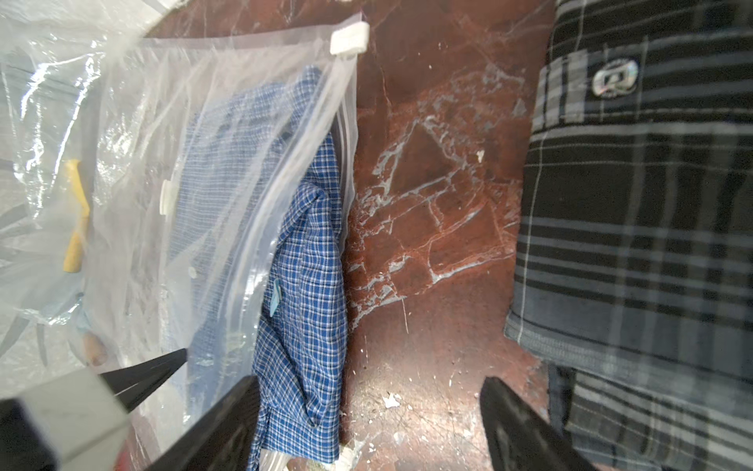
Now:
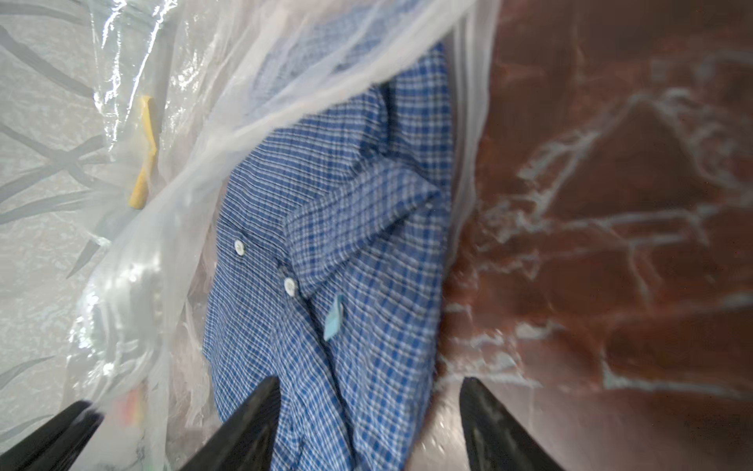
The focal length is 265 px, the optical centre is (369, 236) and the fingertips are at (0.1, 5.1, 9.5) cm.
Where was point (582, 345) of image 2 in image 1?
[420, 263]
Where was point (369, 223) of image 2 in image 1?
[286, 222]
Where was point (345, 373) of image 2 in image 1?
[290, 339]
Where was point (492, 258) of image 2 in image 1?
[369, 227]
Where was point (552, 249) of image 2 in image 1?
[396, 212]
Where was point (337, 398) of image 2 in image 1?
[287, 360]
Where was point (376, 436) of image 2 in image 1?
[316, 371]
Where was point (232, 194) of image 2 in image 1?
[180, 230]
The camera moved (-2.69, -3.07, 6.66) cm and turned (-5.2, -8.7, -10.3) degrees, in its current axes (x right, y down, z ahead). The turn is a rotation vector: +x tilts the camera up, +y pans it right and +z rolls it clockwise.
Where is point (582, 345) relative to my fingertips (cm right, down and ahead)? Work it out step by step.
Same point in image 1: (420, 263)
Lens distortion: small
Corrected for the turn = (420, 263) rotated by (5.2, 8.7, 10.3) degrees = (459, 252)
Disparity in x = 459 - 582 = -123 px
Pixels from centre = 459 - 369 = 90 px
Depth = (focal length × move right - pixels from centre × move ahead) / disparity = (265 × (-2.69) - 90 × 6.66) / (-123) = (-712.85 - 599.4) / (-123) = -1312.25 / (-123) = 10.7 cm
Right of the camera ≈ 8.7 cm
Down from the camera ≈ 4.1 cm
From the fingertips = (right, down, depth) - fingertips = (8.7, 4.1, 10.7) - (0.1, 5.1, 9.5) = (8.6, -1.0, 1.2) cm
Would the fingertips close on that exact spot? no
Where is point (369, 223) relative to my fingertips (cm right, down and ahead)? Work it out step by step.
Same point in image 1: (286, 222)
Lens distortion: small
Corrected for the turn = (286, 222) rotated by (5.2, 8.7, 10.3) degrees = (333, 188)
Disparity in x = 333 - 369 = -36 px
Pixels from centre = 333 - 369 = -36 px
Depth = (focal length × move right - pixels from centre × move ahead) / disparity = (265 × (-2.69) - (-36) × 6.66) / (-36) = (-712.85 - (-239.76)) / (-36) = -473.09 / (-36) = 13.1 cm
Right of the camera = (x - centre x) × depth / focal length = (369 - 369) × 13.1 / 265 = 0.0 cm
Down from the camera = (y - centre y) × depth / focal length = (223 - 236) × 13.1 / 265 = -0.6 cm
From the fingertips = (right, down, depth) - fingertips = (0.0, -0.6, 13.1) - (0.1, 5.1, 9.5) = (-0.1, -5.7, 3.6) cm
Would the fingertips close on that exact spot? no
